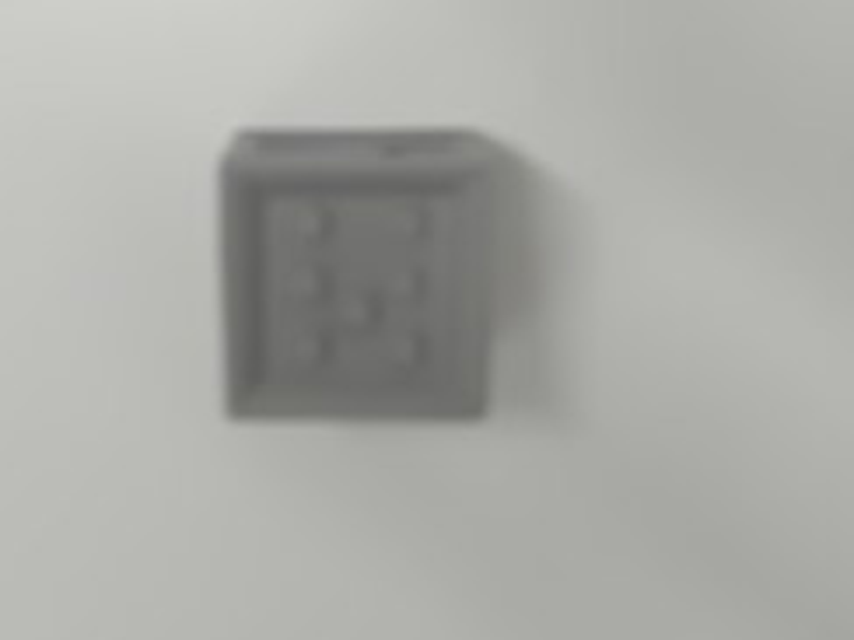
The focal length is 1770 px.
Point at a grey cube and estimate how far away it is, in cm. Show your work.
Pixel: (355, 225)
Edges: (225, 274), (484, 274)
Size in the image = 484 - 225 = 259 px
Physical size ≈ 5.2 cm
Distance = focal length × physical size / size in the image = 1770 × 5.2 / 259 = 35.5 cm
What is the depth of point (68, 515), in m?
0.424
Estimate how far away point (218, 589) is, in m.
0.429
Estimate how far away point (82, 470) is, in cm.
42.1
